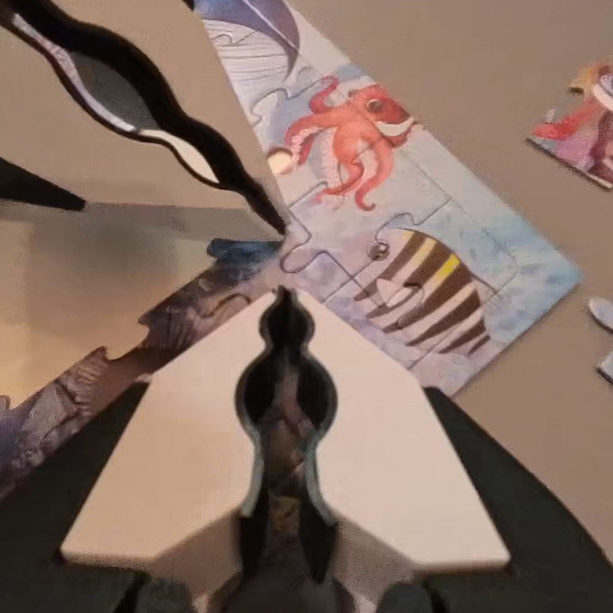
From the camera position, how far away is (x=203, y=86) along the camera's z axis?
0.129 metres

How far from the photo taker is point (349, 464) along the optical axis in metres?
0.077

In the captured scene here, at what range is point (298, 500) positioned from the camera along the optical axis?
136 millimetres

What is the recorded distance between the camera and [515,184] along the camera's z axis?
17.6cm

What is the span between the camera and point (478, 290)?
0.161m

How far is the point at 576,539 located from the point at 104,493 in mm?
69

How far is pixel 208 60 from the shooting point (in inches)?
5.08

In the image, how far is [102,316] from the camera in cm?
15.5

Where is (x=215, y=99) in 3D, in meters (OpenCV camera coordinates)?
(-0.025, -0.055, 0.132)

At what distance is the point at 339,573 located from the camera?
72mm

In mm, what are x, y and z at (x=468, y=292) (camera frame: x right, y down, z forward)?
(53, -4, 161)

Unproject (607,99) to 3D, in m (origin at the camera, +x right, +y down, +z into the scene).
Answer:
(0.112, -0.076, 0.189)

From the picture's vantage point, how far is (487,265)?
164 millimetres
